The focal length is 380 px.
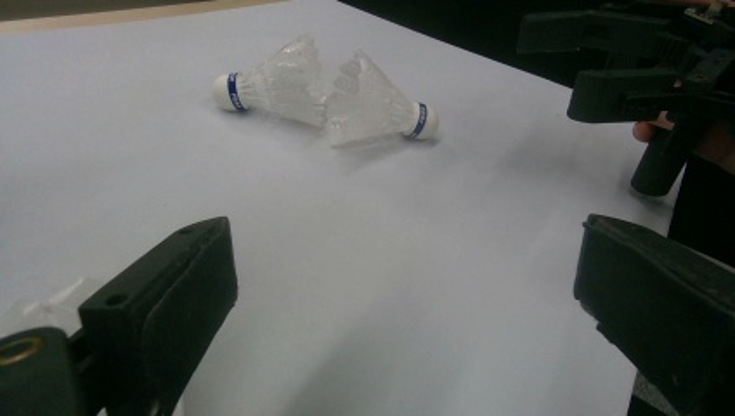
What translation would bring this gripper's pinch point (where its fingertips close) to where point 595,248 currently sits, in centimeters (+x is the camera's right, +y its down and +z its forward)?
(4.3, 0.2, -2.7)

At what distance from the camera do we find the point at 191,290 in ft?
0.23

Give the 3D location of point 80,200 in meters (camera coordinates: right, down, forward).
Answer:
(-0.150, -0.004, 0.195)

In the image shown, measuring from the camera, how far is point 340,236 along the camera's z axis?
0.665ft

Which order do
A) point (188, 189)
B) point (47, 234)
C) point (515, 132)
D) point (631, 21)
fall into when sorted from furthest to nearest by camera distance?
point (515, 132) > point (631, 21) > point (188, 189) > point (47, 234)

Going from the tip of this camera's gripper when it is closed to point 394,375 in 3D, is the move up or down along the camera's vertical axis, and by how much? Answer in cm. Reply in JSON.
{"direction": "down", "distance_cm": 5.9}

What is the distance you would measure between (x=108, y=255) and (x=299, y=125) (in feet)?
0.50

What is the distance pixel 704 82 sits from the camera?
17.8cm

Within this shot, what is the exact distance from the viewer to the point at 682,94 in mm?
183

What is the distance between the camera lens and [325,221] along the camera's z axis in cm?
21.0

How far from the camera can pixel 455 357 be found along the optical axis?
6.24 inches

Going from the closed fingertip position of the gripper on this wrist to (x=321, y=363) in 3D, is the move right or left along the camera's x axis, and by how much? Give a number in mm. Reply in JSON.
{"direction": "left", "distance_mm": 28}

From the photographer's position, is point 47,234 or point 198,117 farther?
point 198,117

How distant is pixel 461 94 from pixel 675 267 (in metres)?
0.32

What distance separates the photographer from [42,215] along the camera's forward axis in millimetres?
184

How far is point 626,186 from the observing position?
0.28 meters

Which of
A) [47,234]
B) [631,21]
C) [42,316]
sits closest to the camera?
[42,316]

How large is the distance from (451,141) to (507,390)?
7.52 inches

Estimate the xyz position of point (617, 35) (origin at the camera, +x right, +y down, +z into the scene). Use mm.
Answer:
(169, -117, 252)

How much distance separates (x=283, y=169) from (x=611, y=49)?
0.24 m

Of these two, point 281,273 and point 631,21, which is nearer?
point 281,273

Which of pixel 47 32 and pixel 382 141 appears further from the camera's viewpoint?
pixel 47 32

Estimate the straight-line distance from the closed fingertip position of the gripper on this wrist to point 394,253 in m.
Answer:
0.09

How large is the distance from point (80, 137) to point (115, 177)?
50 mm

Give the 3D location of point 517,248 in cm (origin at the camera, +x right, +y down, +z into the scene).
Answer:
(8.5, 2.3, 21.4)

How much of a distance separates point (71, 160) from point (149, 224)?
0.249 ft

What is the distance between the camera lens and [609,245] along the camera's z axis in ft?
0.27
